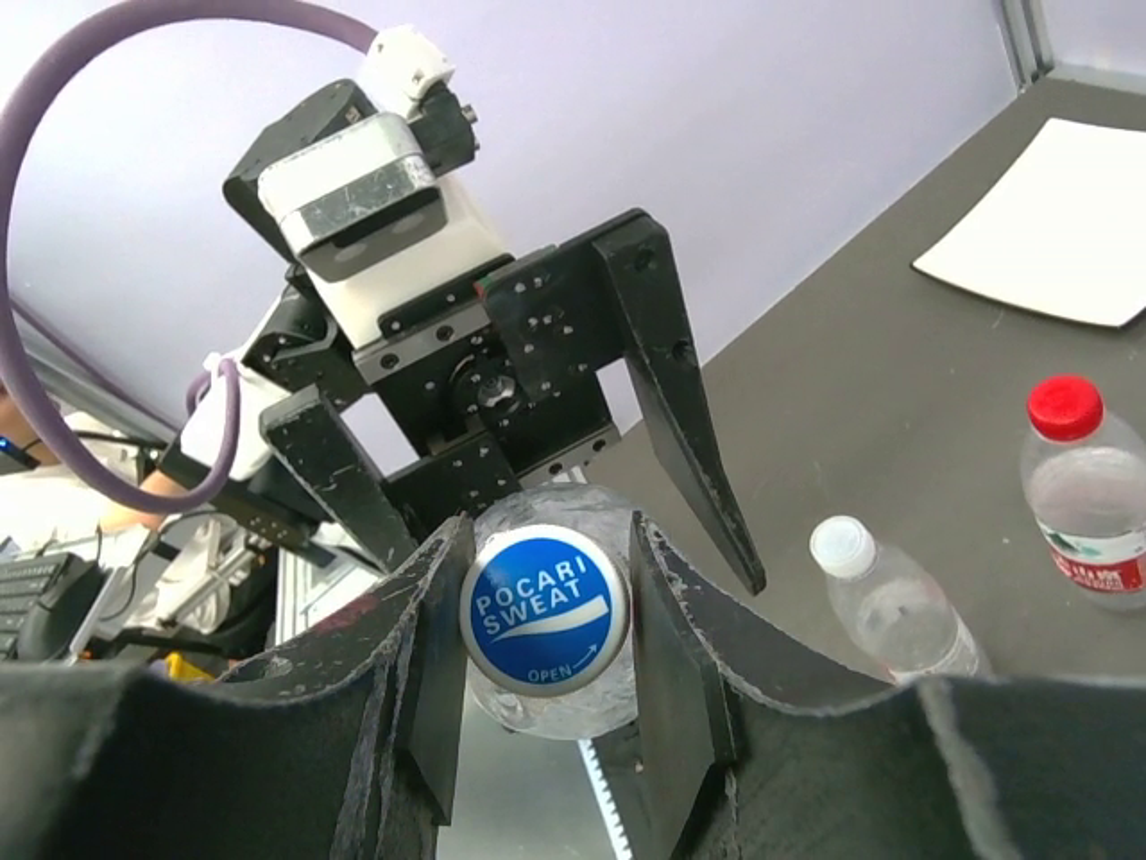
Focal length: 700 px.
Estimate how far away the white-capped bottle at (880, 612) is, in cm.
41.7
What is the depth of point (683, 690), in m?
0.083
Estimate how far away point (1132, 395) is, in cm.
54.8
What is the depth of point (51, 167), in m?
0.610
